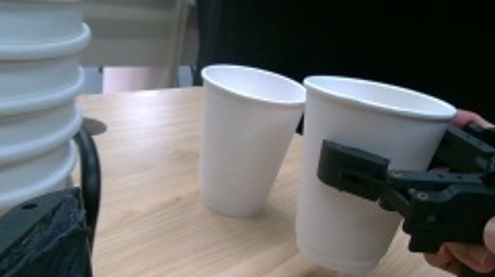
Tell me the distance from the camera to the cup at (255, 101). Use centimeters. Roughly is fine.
~32 cm
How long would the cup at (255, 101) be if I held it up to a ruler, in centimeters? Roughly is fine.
~13 cm
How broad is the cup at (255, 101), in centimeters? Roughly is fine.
~7 cm
